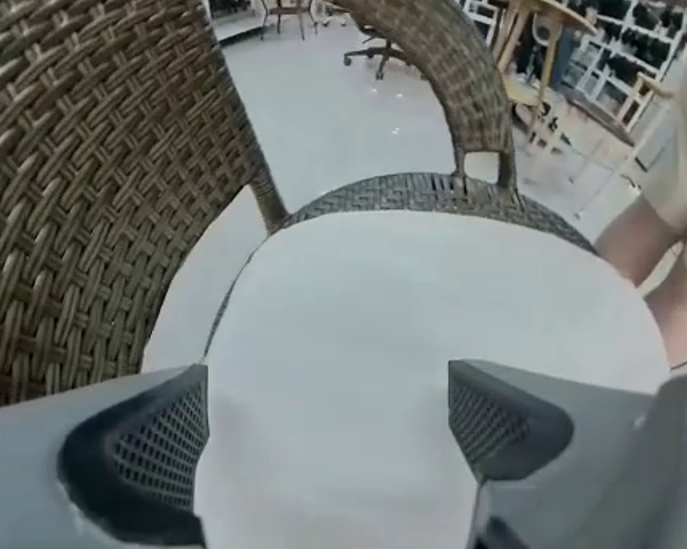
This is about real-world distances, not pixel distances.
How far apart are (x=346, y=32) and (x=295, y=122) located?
9.133ft

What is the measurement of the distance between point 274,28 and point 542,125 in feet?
12.45

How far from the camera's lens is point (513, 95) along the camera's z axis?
79.9 centimetres

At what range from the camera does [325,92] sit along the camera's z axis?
1233 mm

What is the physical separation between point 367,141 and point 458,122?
2.905ft

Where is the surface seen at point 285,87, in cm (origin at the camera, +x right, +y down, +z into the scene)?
(-36.7, -120.0, 125.7)

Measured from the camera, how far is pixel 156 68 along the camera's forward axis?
0.257ft

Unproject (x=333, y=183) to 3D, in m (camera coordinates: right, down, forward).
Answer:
(-0.035, -0.338, 0.850)

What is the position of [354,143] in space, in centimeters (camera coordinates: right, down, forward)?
(5.3, -58.2, 97.6)

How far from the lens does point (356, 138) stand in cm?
99.3

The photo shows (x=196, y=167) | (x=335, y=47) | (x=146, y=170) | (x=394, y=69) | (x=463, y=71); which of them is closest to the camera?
(x=146, y=170)

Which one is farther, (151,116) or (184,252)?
(184,252)

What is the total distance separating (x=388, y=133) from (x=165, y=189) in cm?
115.6

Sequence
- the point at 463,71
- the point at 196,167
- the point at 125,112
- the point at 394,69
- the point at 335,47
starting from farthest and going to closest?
the point at 335,47
the point at 394,69
the point at 463,71
the point at 196,167
the point at 125,112

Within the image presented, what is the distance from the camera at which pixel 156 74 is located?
3.16 inches

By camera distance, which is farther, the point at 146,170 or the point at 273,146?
the point at 273,146

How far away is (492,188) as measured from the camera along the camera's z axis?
244 millimetres

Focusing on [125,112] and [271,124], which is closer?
[125,112]

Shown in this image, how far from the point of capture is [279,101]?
1.16 metres

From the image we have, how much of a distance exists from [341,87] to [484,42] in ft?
4.90

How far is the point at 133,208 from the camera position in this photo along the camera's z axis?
9.8 cm

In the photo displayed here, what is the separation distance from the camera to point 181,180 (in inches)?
4.69

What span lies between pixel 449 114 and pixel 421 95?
1544 millimetres
